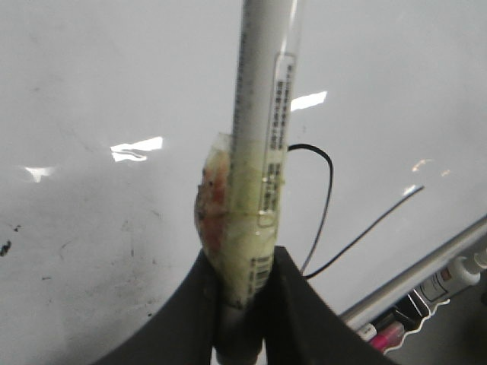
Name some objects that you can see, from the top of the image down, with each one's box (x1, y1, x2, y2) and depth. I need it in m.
1. clear plastic bottle: [415, 248, 487, 306]; 0.517 m
2. pink bottle: [369, 322, 405, 352]; 0.470 m

